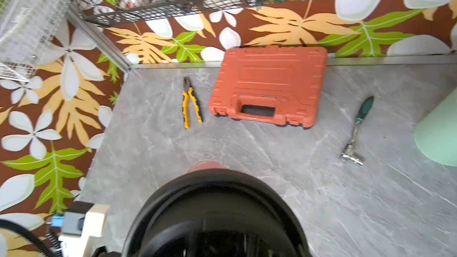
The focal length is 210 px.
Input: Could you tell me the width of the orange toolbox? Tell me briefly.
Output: The real-world width of the orange toolbox is close to 259 millimeters.
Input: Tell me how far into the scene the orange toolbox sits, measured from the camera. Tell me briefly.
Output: Seen from the camera, the orange toolbox lies at a depth of 525 millimeters.
